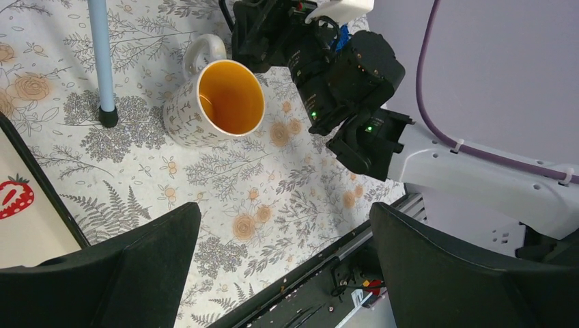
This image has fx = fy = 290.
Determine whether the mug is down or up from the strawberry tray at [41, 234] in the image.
up
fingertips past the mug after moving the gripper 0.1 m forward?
No.
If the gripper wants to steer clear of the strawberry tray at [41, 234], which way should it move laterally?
right
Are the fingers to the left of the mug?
No.
